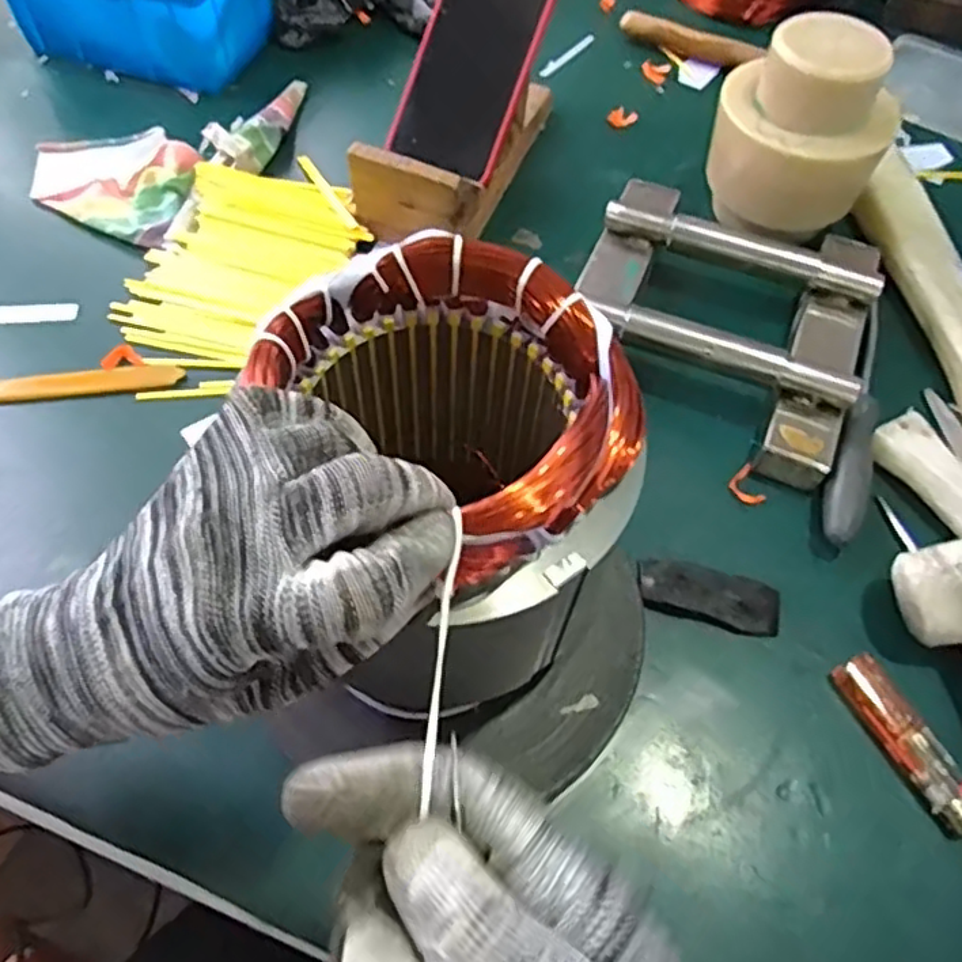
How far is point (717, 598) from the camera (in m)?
0.402
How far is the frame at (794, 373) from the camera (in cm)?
49.4
